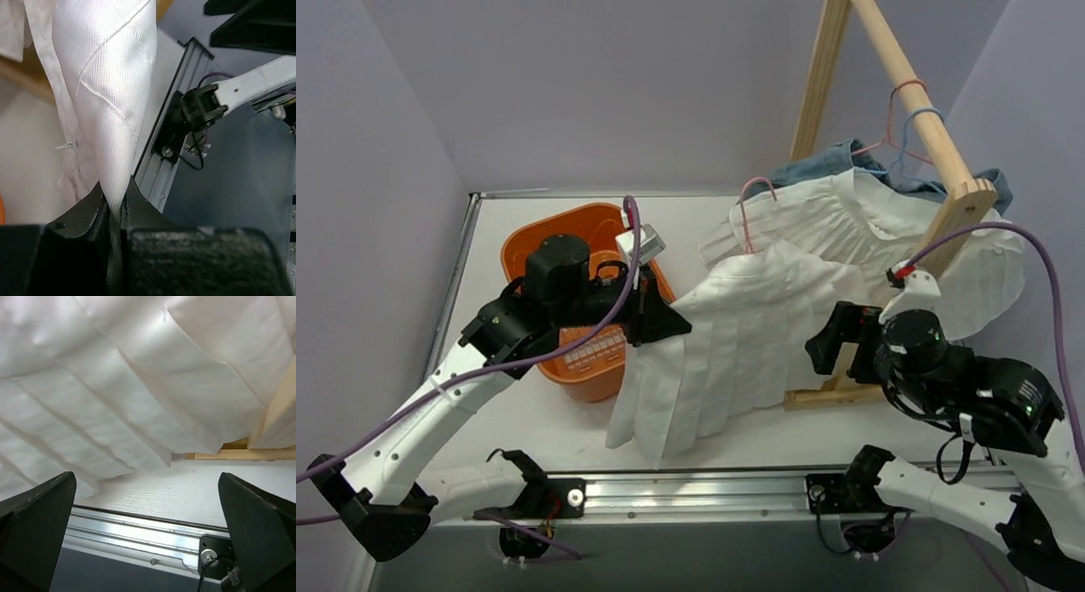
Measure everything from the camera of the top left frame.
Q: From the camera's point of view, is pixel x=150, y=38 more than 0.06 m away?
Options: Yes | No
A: Yes
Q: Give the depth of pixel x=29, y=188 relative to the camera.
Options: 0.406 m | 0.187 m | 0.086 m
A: 0.406 m
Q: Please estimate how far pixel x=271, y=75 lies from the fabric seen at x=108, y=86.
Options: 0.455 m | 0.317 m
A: 0.455 m
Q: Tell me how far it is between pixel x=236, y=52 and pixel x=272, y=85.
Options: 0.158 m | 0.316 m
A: 0.316 m
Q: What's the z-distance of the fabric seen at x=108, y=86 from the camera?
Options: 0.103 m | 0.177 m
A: 0.103 m
